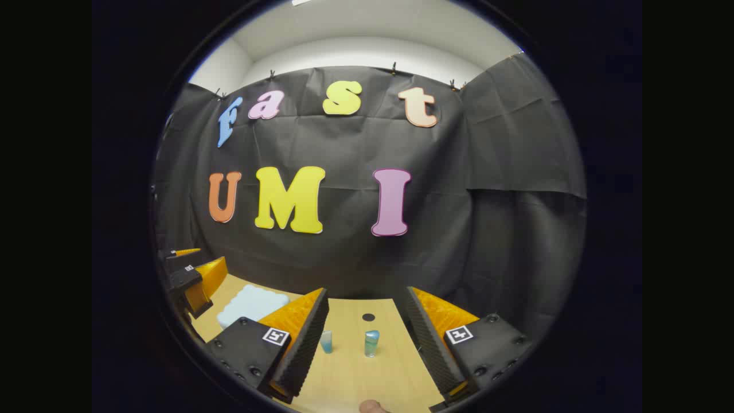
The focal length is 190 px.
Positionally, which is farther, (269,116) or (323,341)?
(269,116)

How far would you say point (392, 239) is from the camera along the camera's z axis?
0.813 m

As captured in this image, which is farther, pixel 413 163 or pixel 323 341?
pixel 413 163

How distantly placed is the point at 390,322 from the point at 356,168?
0.751 metres

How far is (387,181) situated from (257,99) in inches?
34.93

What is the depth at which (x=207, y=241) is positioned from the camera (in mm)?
798

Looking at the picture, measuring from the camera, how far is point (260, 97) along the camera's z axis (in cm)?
68.2

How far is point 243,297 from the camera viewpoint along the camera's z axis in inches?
25.94

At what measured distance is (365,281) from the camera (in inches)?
33.07

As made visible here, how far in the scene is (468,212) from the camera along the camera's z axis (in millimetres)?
826

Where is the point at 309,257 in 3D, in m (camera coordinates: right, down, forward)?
(-0.244, 0.174, 0.817)

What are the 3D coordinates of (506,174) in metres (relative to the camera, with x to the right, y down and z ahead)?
(0.634, -0.246, 0.631)

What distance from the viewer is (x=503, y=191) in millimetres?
679

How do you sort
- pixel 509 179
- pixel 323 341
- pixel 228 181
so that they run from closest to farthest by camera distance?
1. pixel 323 341
2. pixel 509 179
3. pixel 228 181

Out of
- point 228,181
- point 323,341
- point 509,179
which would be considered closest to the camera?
point 323,341

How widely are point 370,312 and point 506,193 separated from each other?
0.866m

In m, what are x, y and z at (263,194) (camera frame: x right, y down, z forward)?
(-0.461, -0.156, 0.776)

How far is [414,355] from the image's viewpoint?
477 millimetres

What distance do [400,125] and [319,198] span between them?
52.9 cm

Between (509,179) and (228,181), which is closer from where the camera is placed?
(509,179)

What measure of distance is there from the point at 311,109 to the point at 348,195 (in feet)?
1.747

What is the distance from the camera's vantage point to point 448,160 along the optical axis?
2.621ft

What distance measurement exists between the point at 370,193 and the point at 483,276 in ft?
2.347
